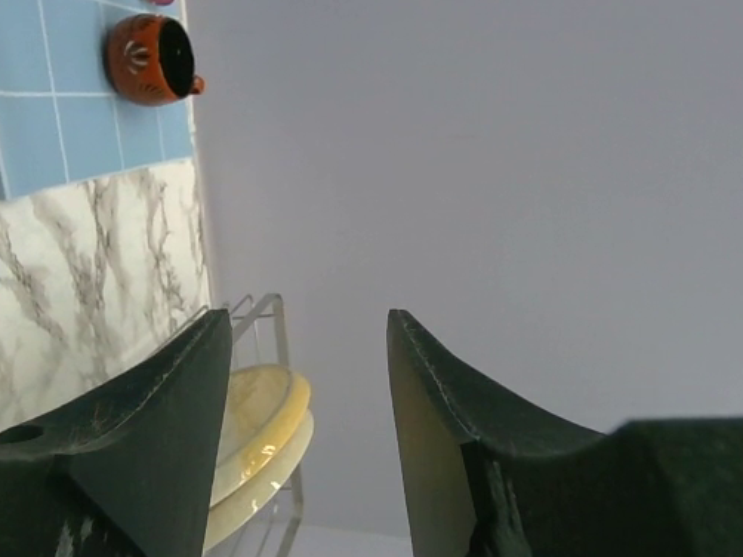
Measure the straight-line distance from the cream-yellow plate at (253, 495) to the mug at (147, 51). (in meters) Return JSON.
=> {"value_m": 0.371}
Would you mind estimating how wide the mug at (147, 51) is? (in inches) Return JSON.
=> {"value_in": 3.3}
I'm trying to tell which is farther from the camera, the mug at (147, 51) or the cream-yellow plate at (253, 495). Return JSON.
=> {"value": "mug"}
